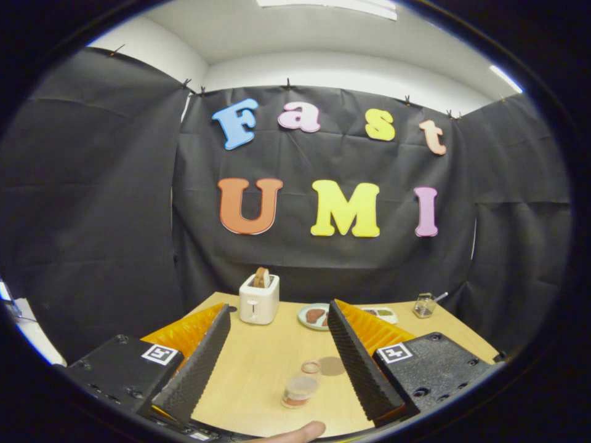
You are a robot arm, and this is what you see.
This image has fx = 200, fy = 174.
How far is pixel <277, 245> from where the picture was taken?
Approx. 94.5 cm
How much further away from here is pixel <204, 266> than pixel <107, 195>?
Approx. 42.2 cm
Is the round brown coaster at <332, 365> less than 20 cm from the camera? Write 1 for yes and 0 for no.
0
